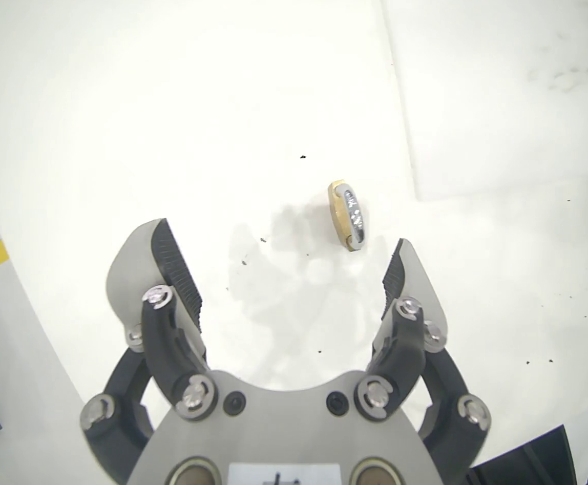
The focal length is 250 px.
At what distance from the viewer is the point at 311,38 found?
164 millimetres

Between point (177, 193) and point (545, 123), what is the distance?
0.898 feet

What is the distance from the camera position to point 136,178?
0.187 m

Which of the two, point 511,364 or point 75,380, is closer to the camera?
point 511,364

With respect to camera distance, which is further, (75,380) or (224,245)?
(75,380)

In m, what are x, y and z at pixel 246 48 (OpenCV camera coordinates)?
(-0.035, -0.140, 0.168)

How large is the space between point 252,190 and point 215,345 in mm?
130

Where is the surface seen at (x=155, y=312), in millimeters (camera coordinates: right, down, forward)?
(-43, 22, 75)

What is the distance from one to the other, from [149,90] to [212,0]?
82 mm

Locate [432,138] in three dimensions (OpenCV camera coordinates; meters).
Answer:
(0.097, -0.073, 0.167)

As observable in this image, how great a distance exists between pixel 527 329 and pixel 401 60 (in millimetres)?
222

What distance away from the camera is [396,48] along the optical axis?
6.30 inches

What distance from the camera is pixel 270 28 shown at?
6.49 inches

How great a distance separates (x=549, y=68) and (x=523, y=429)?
288mm

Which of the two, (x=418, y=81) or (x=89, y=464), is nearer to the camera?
(x=418, y=81)

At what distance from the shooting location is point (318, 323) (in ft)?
0.634

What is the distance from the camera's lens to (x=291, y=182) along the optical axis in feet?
0.587

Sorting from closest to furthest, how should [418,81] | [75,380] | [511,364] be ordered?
1. [418,81]
2. [511,364]
3. [75,380]

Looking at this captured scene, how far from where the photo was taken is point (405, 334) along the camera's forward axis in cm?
7.8

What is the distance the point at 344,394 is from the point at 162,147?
0.654 ft

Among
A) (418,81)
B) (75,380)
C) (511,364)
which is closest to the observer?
(418,81)

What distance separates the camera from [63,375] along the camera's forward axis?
0.219m

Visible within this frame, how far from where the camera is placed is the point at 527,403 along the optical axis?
191 mm
